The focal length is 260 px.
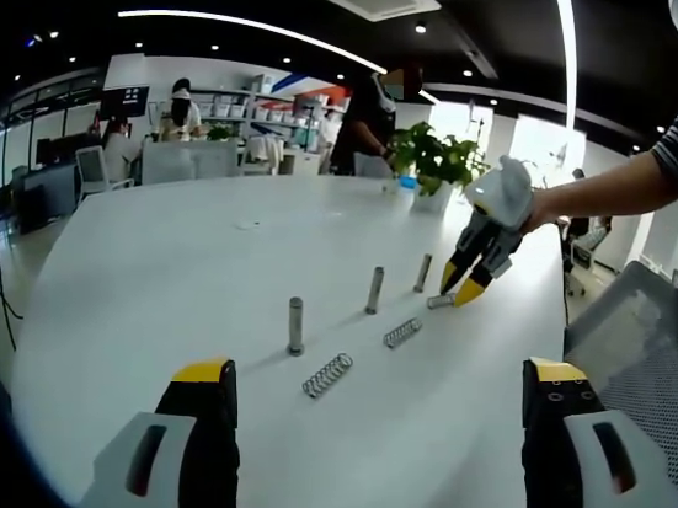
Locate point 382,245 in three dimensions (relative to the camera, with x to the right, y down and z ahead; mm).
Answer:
(88, -18, 524)

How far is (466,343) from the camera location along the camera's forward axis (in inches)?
10.43

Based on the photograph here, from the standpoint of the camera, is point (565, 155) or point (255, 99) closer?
point (565, 155)

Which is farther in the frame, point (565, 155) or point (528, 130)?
point (528, 130)

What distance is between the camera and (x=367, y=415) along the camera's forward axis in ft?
0.579

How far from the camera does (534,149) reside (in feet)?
9.945

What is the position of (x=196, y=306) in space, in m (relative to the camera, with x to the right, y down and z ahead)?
(-0.166, 0.060, 0.265)

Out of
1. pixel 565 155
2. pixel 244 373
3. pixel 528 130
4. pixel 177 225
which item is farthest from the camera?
pixel 528 130

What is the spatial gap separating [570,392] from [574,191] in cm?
33.4

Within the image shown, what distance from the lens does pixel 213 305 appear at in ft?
0.896

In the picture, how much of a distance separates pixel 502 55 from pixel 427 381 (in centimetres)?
388.9

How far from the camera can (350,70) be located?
419.3 cm

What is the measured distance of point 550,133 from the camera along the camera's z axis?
2.768m

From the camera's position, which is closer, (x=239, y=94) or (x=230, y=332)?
(x=230, y=332)

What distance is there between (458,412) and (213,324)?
25.2cm

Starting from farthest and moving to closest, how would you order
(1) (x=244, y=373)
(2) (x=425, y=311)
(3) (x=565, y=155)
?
(3) (x=565, y=155), (2) (x=425, y=311), (1) (x=244, y=373)

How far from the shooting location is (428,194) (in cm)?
83.0

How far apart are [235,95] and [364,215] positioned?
4582mm

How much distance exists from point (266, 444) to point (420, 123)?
0.982 metres

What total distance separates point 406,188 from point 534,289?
0.966 meters

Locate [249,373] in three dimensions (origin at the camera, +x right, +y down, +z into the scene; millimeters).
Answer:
(-80, 102, 199)

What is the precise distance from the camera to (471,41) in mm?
2021

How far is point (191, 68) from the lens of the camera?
3.109m
